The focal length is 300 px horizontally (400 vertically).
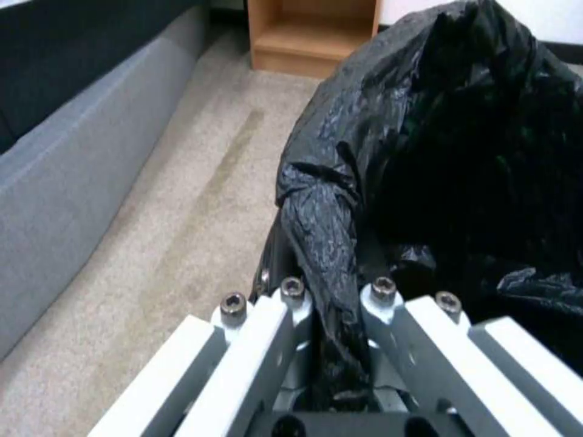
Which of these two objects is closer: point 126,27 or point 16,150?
point 16,150

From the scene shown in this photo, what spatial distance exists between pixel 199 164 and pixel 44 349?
0.388m

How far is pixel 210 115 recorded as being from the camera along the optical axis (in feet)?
2.721

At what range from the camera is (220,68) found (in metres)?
1.002

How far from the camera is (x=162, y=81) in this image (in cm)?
74.6

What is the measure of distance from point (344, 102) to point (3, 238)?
0.491 meters

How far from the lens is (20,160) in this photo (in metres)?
0.416

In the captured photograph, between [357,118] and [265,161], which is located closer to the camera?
[357,118]

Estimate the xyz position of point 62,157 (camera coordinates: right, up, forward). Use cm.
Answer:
(-36.1, 7.0, 46.4)

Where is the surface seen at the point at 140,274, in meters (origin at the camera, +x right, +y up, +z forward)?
(-0.264, -0.076, 0.518)

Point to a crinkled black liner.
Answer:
(438, 159)

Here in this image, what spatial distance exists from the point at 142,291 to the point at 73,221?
14.6 centimetres

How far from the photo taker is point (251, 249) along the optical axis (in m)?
0.553

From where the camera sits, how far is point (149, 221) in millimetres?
592

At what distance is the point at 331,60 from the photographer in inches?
36.18

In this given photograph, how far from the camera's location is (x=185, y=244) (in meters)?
0.559

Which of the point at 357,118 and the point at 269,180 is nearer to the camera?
the point at 357,118

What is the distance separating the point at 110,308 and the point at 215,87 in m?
0.614
